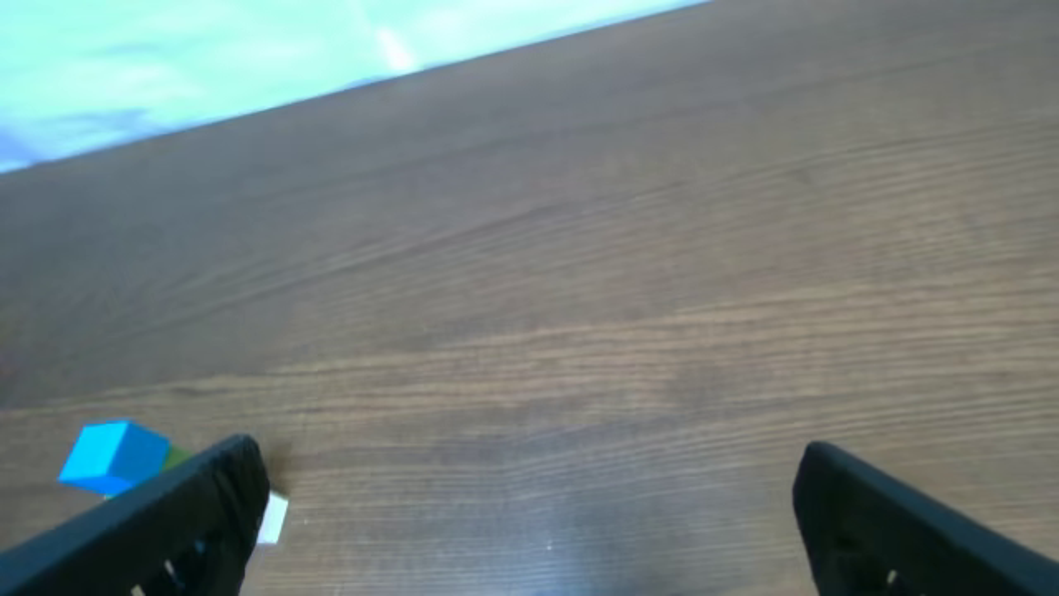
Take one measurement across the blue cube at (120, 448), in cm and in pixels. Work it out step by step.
Physical size ≈ 3.4 cm
Edge pixels: (101, 492), (132, 423)
Apparent size = √((132 - 101)² + (492 - 423)²) = 76 px
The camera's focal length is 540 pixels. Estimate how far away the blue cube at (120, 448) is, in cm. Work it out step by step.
Depth = focal length × physical size / apparent size = 540 × 3.4 / 76 = 24.2 cm
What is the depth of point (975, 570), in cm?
6.3
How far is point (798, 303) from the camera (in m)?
0.344
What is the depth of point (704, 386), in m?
0.328
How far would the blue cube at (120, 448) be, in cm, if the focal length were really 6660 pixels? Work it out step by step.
Depth = focal length × physical size / apparent size = 6660 × 3.4 / 76 = 297.9 cm
